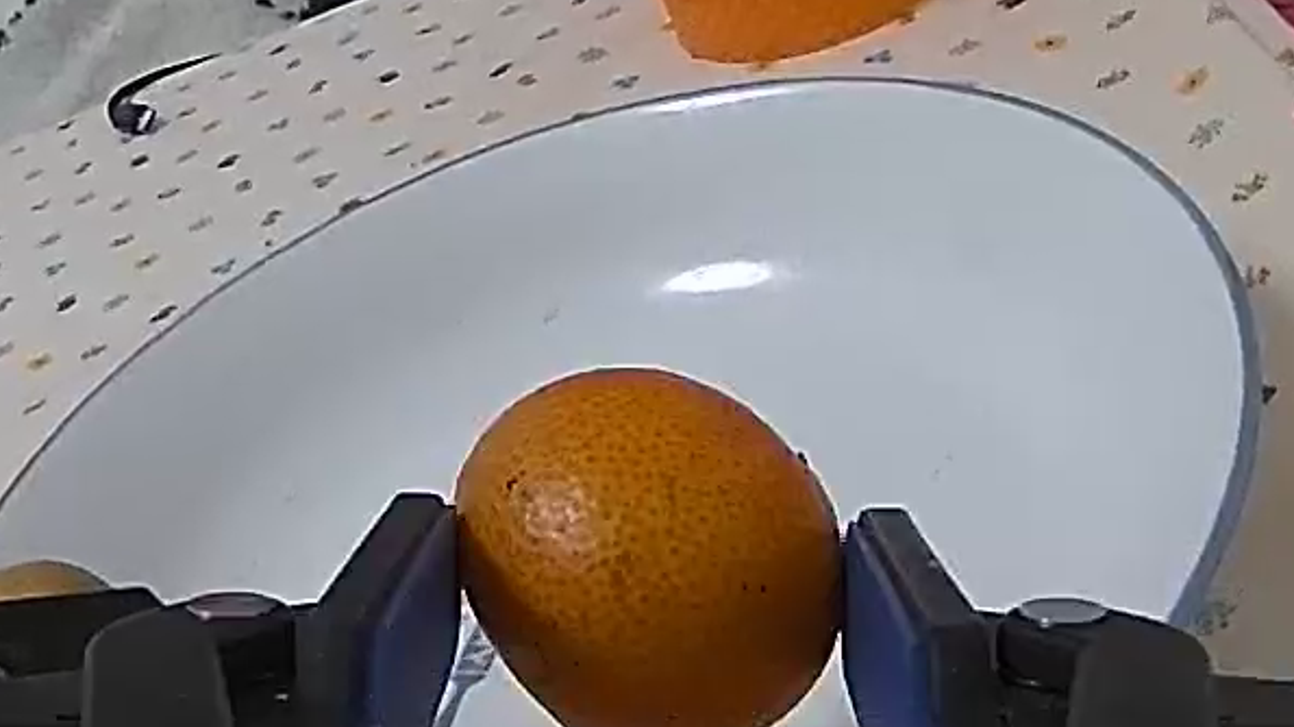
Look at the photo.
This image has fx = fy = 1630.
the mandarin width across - 37 mm
